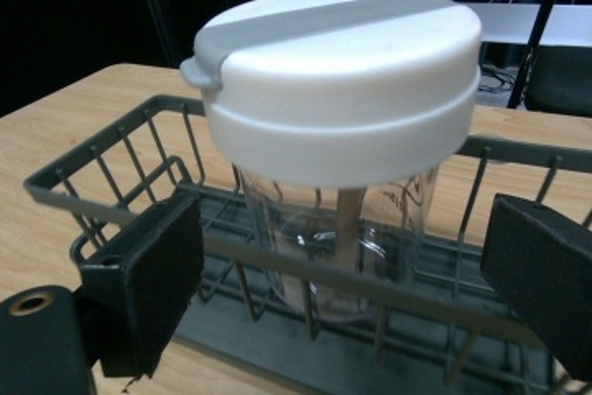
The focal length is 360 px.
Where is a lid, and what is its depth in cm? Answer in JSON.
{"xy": [337, 81], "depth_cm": 7.7}
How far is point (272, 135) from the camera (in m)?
0.09
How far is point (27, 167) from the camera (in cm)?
35.2
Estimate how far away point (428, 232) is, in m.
0.25
